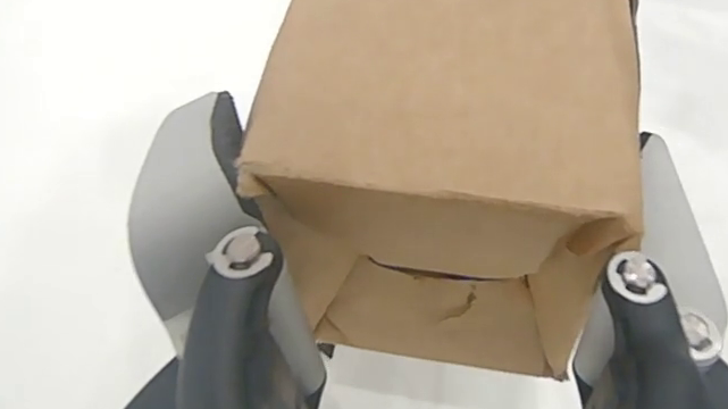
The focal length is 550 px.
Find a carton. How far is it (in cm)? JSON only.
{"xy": [442, 76], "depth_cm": 10.3}
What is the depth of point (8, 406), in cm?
17.4
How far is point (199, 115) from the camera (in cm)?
10.5
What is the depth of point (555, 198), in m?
0.091
